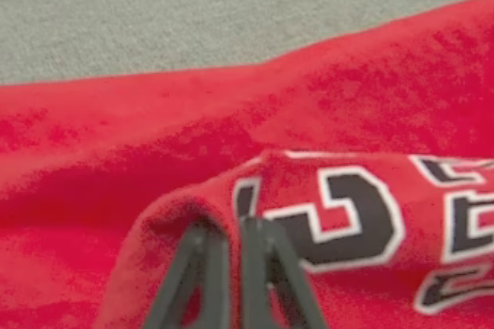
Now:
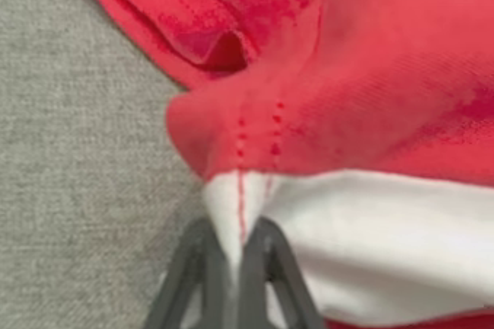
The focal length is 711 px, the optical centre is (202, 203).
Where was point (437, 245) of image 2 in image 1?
out of view
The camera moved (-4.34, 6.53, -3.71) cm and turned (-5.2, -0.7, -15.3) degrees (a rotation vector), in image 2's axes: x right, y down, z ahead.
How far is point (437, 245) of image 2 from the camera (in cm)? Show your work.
Same point in image 1: out of view, so can't triangulate
Depth by eye ≈ 11.6 cm
